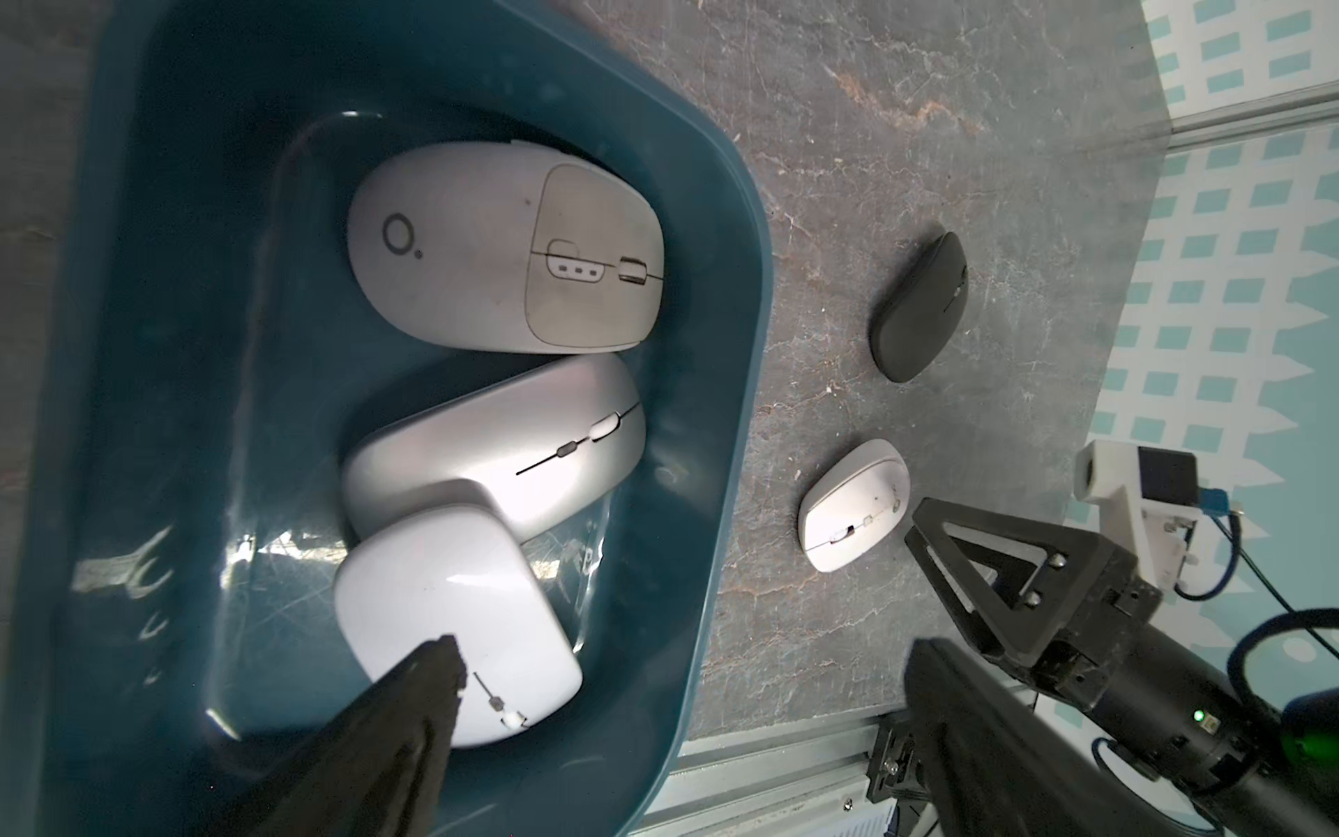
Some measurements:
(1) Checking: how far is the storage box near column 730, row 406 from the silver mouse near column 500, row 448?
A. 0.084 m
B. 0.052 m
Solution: A.
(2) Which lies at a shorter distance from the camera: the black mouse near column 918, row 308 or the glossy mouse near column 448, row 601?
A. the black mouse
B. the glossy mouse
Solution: B.
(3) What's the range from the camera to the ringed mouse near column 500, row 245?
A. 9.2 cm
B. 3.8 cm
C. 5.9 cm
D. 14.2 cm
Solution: D.
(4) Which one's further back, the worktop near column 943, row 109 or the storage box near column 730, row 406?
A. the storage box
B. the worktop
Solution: B.
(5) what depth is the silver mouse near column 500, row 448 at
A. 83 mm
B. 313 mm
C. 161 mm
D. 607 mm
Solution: C.
